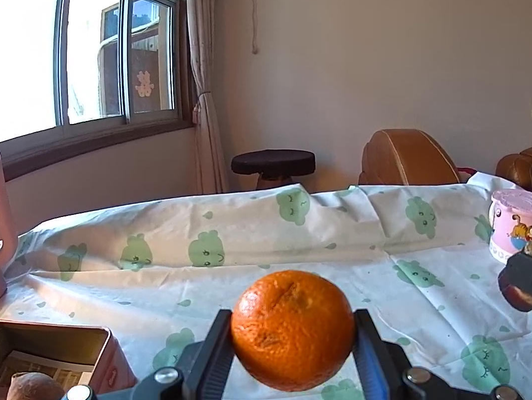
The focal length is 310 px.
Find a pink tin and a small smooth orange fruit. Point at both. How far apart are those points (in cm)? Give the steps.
Pink tin: at (521, 216), depth ~ 29.5 cm
Small smooth orange fruit: at (291, 325), depth ~ 9.5 cm
Offset across the image ~ 28.4 cm
Depth offset = 29.5 - 9.5 = 20.0 cm
Distance = sqrt(offset across the image**2 + depth offset**2) = sqrt(28.4**2 + 20.0**2) = 34.7 cm
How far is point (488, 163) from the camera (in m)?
2.181
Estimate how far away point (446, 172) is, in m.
1.164
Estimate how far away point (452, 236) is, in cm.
38.7
